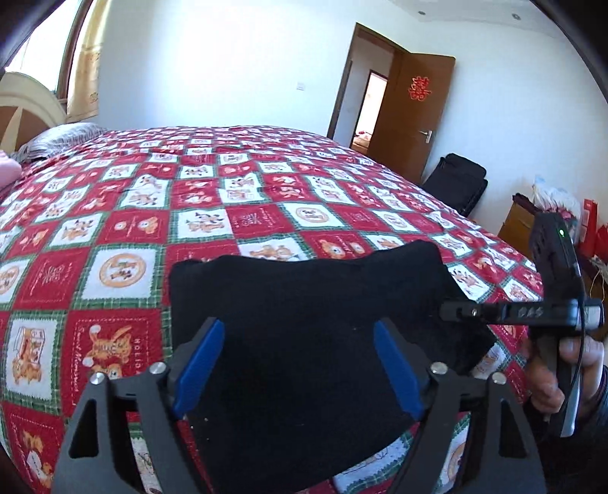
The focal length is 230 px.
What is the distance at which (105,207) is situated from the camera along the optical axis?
0.26m

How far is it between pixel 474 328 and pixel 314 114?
252.8cm

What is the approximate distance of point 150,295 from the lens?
6.80 inches

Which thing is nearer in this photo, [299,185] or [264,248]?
[264,248]

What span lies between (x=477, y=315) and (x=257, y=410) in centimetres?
18.1

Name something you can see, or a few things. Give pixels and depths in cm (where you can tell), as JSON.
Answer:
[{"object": "black pants", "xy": [304, 327]}, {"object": "wooden cabinet", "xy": [521, 224]}, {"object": "black suitcase", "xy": [456, 182], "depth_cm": 173.5}, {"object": "open door", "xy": [414, 110], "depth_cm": 199.3}]

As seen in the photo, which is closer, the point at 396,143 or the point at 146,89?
the point at 146,89

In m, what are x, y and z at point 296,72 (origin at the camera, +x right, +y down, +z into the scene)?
(0.002, -1.861, 1.762)

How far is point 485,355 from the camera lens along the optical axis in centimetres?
18.0

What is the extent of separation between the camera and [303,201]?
0.40 meters

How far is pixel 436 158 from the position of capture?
2007 mm

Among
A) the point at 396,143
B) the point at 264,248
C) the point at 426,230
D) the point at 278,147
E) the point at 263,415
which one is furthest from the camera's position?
the point at 396,143

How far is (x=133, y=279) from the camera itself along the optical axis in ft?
0.59

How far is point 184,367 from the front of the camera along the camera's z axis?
70mm

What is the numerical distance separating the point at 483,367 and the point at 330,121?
2.65 metres

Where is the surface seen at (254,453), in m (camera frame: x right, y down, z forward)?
(-0.023, 0.103, 0.090)

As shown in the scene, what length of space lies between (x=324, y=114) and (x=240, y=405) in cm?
266.1

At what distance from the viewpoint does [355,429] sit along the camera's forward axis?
4.10 inches
